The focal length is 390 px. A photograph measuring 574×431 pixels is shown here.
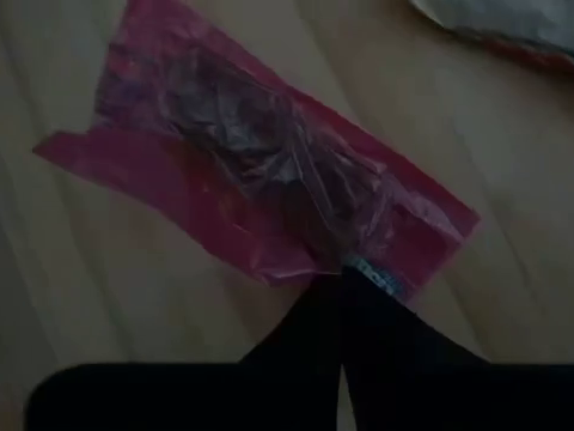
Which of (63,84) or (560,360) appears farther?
(63,84)

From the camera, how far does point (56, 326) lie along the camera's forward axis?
12.2 centimetres

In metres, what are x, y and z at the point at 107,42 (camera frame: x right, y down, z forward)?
(-0.056, -0.054, 0.124)

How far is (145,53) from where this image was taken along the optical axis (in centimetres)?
12.0

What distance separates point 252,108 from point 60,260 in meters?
0.076

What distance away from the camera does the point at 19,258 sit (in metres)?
0.125

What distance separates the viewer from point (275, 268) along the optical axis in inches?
4.35

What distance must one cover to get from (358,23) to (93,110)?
3.34 inches

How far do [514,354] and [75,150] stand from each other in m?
0.141

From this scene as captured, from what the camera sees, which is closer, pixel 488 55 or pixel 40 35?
pixel 488 55

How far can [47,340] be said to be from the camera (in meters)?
0.122

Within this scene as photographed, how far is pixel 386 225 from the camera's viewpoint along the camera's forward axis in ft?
0.350

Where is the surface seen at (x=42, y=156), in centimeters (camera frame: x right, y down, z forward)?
(-7.7, -1.9, 12.6)

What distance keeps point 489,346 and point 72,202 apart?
0.425ft

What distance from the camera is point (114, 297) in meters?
0.120

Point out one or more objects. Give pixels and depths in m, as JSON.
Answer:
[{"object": "crumpled pink candy", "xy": [252, 180], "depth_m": 0.112}, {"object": "pale wrapper", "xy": [550, 43], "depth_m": 0.100}]

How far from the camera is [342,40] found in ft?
0.372

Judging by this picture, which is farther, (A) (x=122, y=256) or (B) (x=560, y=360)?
(A) (x=122, y=256)
